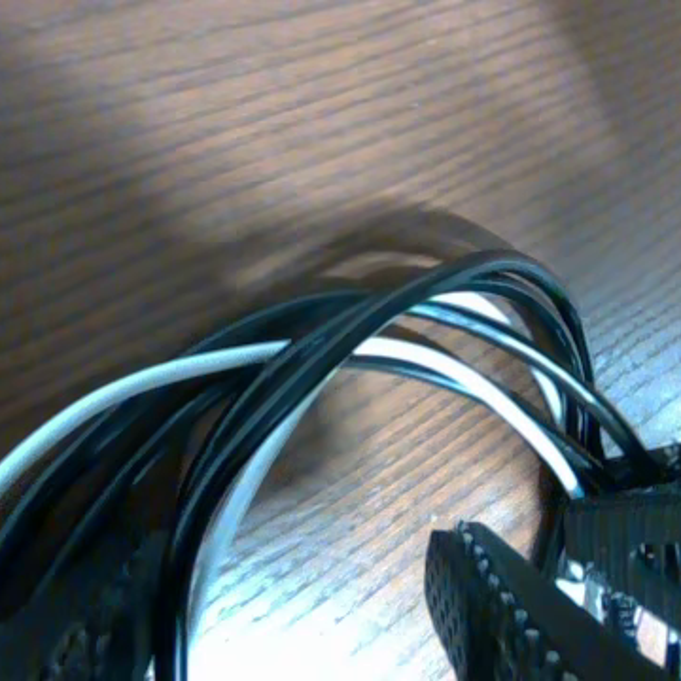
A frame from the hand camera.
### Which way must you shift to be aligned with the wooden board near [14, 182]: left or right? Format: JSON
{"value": "left"}

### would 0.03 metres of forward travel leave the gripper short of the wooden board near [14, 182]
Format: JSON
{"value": false}

